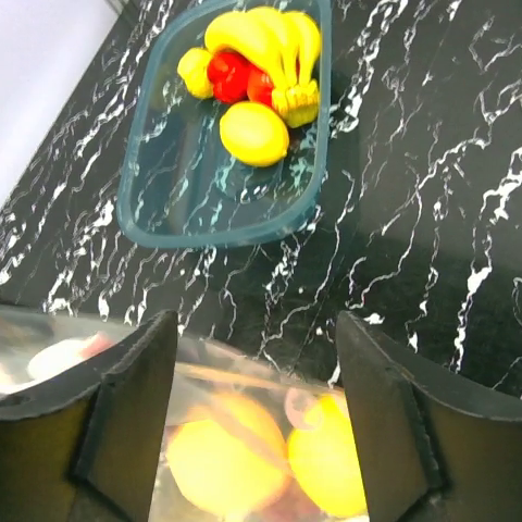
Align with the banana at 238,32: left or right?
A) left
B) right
A)

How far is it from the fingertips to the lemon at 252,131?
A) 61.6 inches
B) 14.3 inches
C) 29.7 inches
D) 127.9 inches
B)

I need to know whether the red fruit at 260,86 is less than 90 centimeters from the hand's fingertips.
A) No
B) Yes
B)

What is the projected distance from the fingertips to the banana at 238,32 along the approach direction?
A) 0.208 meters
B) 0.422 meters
B)

